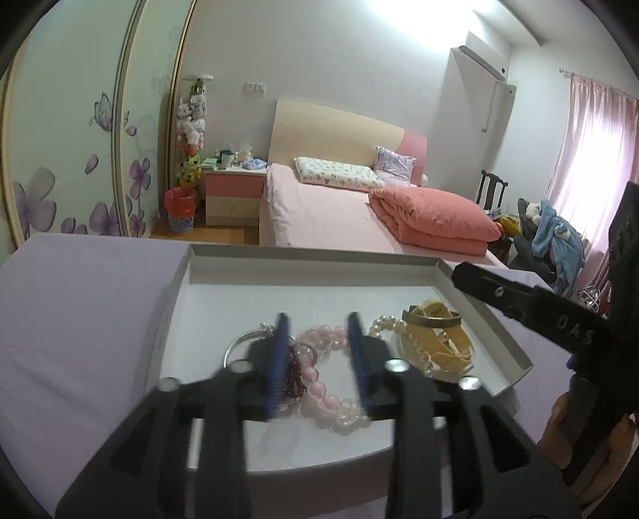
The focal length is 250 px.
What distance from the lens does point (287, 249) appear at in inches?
10.29

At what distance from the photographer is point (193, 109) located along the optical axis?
4.517 ft

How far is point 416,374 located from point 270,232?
1.179m

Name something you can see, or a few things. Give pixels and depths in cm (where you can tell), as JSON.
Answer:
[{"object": "yellow band", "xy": [439, 331]}, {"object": "nightstand", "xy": [234, 196], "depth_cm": 170.0}, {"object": "red bin", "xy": [181, 210], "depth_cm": 153.9}, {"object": "silver bangle", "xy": [236, 343]}, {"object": "pearl bracelet", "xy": [383, 325]}, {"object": "pink bed", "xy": [340, 216], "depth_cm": 127.9}]

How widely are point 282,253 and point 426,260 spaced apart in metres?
0.197

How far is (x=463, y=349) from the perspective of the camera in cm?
19.4

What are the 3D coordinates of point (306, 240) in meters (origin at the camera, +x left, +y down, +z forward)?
(0.051, -0.083, 1.006)

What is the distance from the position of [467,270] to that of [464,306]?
0.177 meters

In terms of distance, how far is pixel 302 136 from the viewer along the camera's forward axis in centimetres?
182.1

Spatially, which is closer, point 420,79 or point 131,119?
point 131,119

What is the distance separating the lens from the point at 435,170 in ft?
7.551

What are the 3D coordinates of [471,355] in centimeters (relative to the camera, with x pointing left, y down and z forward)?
(-14.5, 9.0, 18.6)

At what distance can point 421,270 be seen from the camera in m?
0.317

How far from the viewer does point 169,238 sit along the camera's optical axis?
152.9 cm

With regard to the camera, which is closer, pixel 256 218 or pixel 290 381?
pixel 290 381

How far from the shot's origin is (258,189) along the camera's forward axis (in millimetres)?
1711

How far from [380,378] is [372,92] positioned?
7.589 feet

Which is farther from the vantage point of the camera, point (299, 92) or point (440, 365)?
point (299, 92)
